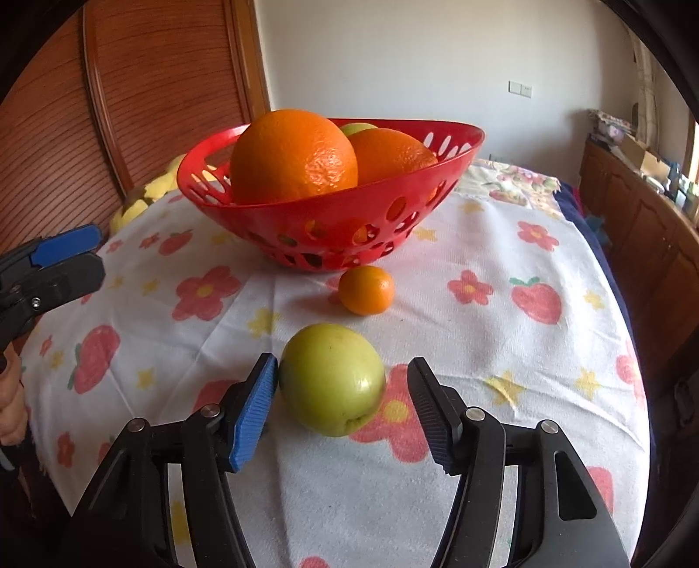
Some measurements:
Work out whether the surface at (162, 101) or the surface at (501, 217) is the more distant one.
surface at (162, 101)
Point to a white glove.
not in the image
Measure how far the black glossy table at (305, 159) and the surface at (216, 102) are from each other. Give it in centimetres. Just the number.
not in this picture
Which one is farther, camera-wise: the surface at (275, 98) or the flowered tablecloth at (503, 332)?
surface at (275, 98)
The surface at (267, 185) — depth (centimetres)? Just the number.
12.1
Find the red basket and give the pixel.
(332, 219)
